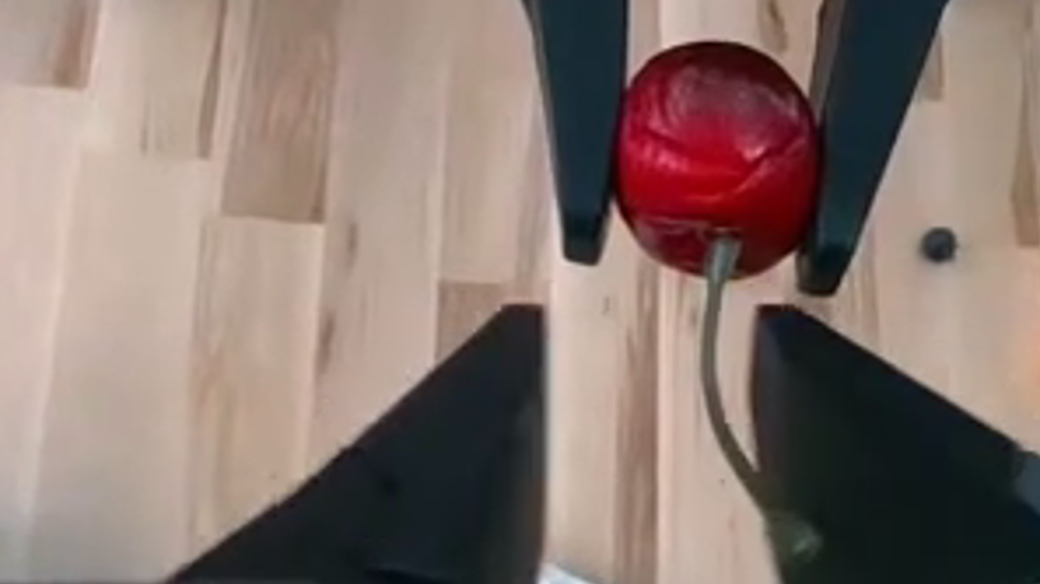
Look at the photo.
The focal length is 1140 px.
the red cherry width estimate ... 1.9 centimetres
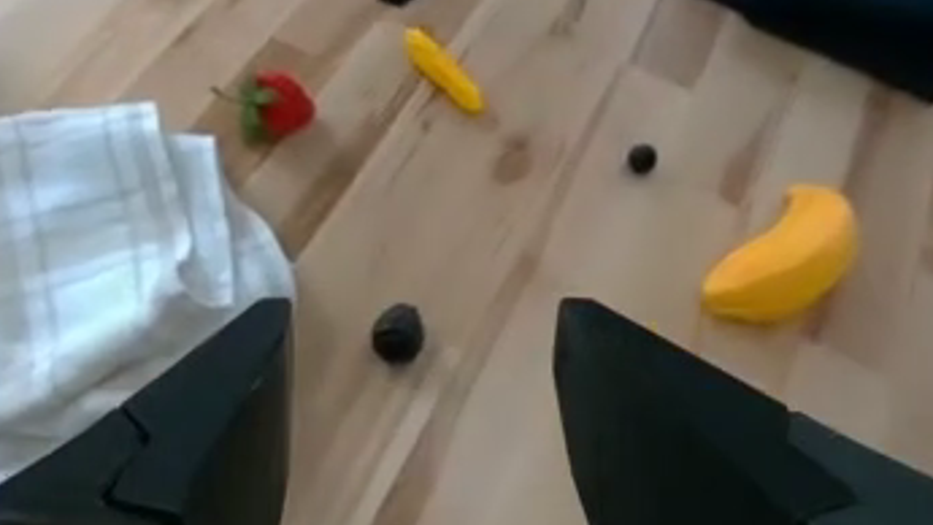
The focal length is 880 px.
the banana seen at (777, 274) width estimate ... 3.7 centimetres
